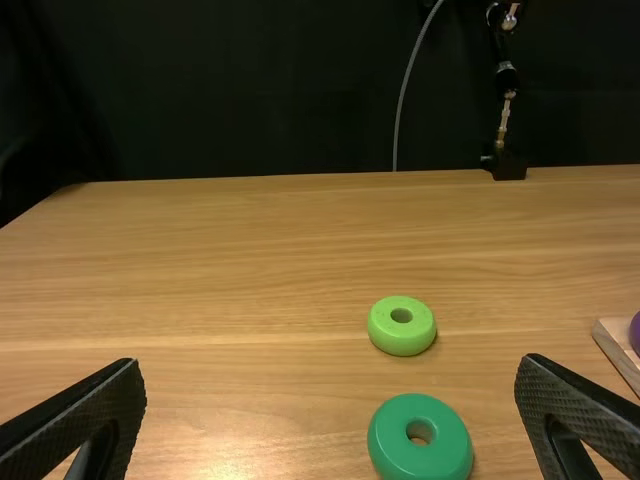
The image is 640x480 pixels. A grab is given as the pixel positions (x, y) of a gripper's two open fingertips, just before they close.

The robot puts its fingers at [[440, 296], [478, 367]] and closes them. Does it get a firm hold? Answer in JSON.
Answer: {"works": false, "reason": "misses"}

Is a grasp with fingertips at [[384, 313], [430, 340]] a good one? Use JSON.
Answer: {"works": false, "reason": "too_narrow"}

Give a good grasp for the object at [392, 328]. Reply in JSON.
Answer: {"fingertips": [[355, 325], [448, 337]]}

